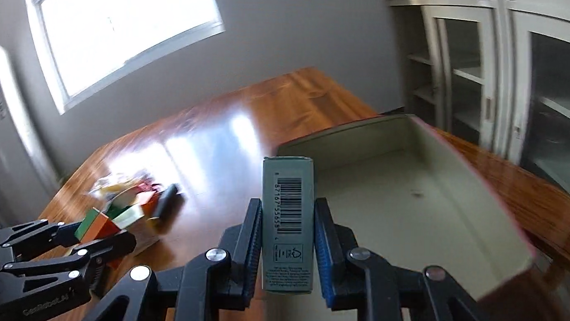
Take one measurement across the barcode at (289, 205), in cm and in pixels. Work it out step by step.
Physical size ≈ 2.5 cm
Endpoints: (289, 177), (289, 234)
Apparent size = 234 - 177 = 57 px
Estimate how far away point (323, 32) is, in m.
1.328
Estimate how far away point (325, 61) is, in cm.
140.1
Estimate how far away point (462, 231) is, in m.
0.180
